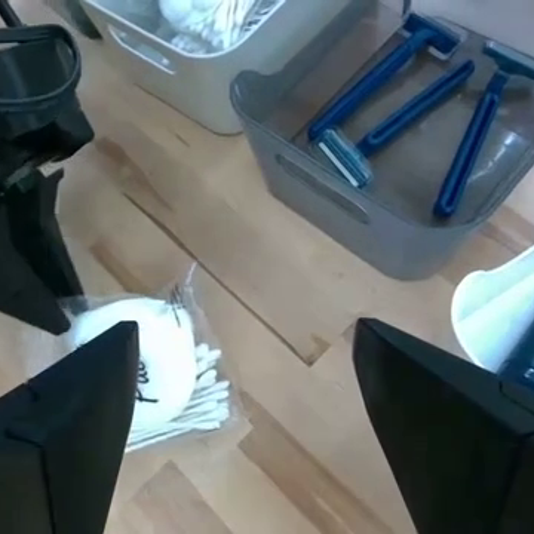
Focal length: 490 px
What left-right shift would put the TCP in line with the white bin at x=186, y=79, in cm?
2.6 cm left
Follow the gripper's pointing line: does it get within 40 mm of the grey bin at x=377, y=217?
no
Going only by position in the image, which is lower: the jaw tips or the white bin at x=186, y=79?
the jaw tips
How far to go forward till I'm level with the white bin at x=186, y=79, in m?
0.208 m
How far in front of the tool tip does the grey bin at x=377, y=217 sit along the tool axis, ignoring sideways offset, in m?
0.112 m
